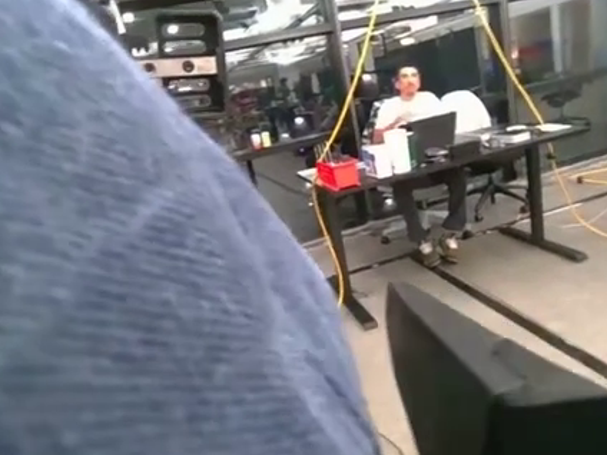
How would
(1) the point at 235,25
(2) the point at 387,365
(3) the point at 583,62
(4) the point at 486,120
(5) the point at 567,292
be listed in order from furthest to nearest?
(3) the point at 583,62 > (1) the point at 235,25 > (4) the point at 486,120 > (5) the point at 567,292 > (2) the point at 387,365

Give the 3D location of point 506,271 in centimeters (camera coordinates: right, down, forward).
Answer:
(126.9, 27.3, 290.6)

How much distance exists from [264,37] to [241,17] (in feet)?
0.790

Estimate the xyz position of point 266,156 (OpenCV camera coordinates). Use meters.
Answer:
(-0.323, -0.630, 4.130)

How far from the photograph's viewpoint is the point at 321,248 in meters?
3.881

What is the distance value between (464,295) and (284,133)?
82.14 inches

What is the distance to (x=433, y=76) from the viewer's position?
4.047 meters

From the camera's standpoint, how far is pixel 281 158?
4136 mm

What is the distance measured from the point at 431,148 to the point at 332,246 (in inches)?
32.14

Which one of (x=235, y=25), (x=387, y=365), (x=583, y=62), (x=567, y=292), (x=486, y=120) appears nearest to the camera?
(x=387, y=365)

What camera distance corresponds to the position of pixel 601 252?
9.393 ft

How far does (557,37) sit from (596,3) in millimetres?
483

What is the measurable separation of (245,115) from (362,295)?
1.898 meters

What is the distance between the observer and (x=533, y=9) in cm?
407.5

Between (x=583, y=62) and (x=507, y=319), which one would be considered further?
(x=583, y=62)

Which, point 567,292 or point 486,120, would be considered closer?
point 567,292

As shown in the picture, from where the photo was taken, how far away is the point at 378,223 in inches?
155.57

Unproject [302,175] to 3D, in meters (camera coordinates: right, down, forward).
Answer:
(-0.004, -0.327, 2.907)

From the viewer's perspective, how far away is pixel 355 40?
3891mm

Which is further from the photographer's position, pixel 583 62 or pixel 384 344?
pixel 583 62

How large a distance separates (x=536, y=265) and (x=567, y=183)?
1.588m

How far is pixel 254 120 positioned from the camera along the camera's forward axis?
13.039ft

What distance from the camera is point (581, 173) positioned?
165.64 inches
